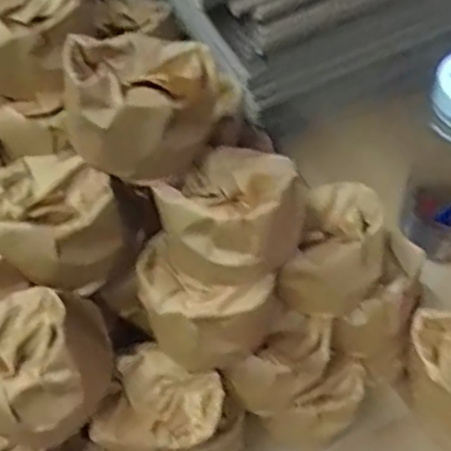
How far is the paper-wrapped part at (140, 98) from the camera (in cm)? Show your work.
Edges: (63, 96), (218, 96)
Real span ≈ 9.0 cm
Span in the image = 218 - 63 = 155 px
Focal length ≈ 650 px
Depth = focal length · real span / span in the image = 650 · 9.0 / 155 = 37.7 cm
